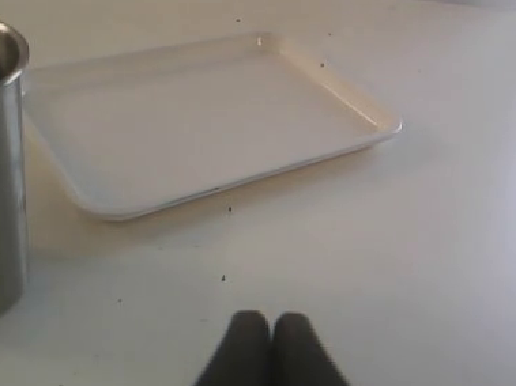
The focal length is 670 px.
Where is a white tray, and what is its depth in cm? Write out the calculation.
Location: (151, 129)
Endpoints: (47, 150), (364, 95)
Size in pixels = √((364 − 47)² + (150 − 95)²) = 322 px
Actual size ≈ 23.5 cm
Depth = focal length × actual size ÷ size in pixels = 670 × 23.5 ÷ 322 = 48.9 cm
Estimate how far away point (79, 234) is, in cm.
36.9
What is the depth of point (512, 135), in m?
0.50
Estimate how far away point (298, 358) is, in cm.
9.9
